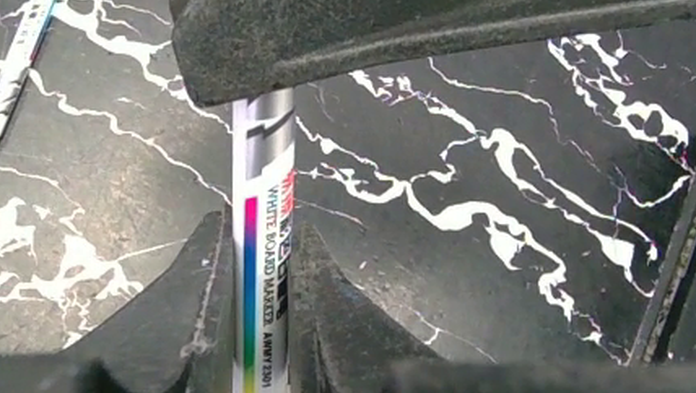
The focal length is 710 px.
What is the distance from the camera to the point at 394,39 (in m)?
0.099

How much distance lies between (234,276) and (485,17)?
56 mm

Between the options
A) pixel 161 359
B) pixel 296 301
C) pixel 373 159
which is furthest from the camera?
pixel 373 159

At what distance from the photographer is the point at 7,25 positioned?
297 millimetres

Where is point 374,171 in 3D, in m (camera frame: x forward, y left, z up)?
(0.335, -0.012, 0.012)

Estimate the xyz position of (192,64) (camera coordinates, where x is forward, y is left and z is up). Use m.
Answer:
(0.097, 0.022, 0.019)

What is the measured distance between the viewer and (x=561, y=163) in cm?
36.8

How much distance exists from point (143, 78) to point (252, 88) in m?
0.228

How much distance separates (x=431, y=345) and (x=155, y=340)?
0.253 metres

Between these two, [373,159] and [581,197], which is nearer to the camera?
[373,159]

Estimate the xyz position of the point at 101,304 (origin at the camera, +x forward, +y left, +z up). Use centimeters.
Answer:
(28.3, 10.1, -4.4)

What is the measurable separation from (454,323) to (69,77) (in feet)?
0.676

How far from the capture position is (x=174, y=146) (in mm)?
308

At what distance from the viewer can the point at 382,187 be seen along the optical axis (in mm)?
335

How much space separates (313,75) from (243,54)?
0.010 m

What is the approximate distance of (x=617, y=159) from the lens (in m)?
0.379

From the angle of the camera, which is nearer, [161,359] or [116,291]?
[161,359]

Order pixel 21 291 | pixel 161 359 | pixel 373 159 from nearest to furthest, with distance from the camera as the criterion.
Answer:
pixel 161 359
pixel 21 291
pixel 373 159

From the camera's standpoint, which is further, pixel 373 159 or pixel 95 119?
pixel 373 159

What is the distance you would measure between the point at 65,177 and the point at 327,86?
0.128 metres

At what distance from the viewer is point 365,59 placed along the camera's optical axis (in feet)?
0.327

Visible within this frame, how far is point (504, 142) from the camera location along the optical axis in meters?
0.361

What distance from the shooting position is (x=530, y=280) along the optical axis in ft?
1.138
